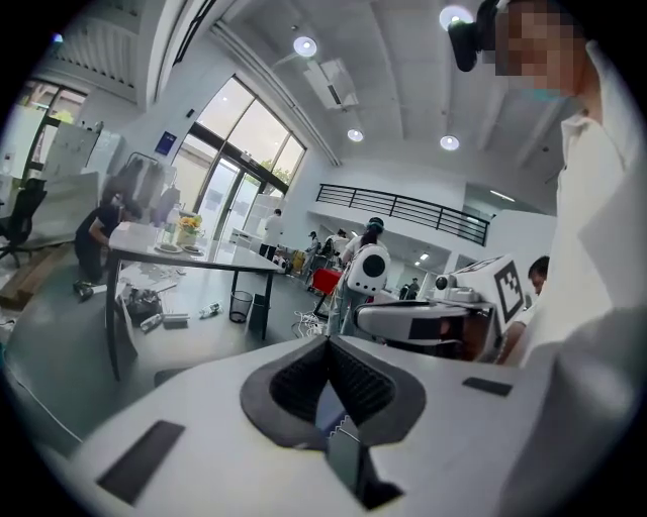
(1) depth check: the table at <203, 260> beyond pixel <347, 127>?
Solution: no
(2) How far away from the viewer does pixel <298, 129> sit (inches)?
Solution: ~164.8 inches
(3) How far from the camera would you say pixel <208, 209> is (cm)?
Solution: ~330.6 centimeters
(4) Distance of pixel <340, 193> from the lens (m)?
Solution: ~5.652 meters
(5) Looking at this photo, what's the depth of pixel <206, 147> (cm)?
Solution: ~264.9 centimeters
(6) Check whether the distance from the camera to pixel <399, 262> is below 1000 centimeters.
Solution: yes
